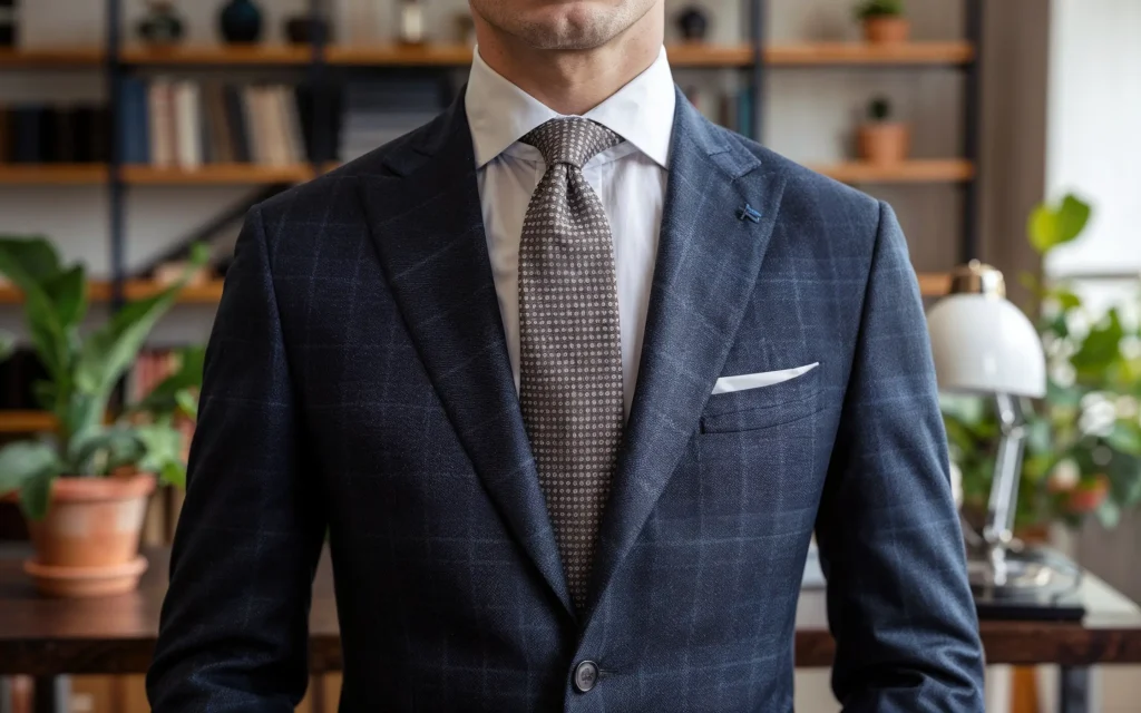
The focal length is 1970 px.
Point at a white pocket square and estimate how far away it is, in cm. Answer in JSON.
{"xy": [760, 379], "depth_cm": 148.9}
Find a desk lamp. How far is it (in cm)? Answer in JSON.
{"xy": [1010, 380], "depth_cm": 207.9}
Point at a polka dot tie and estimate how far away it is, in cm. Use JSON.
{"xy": [571, 340], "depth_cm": 147.8}
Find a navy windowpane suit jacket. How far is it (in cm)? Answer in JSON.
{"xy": [461, 484], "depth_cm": 145.6}
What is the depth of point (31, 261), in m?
2.345
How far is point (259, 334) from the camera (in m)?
1.485
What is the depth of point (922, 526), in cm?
151.6
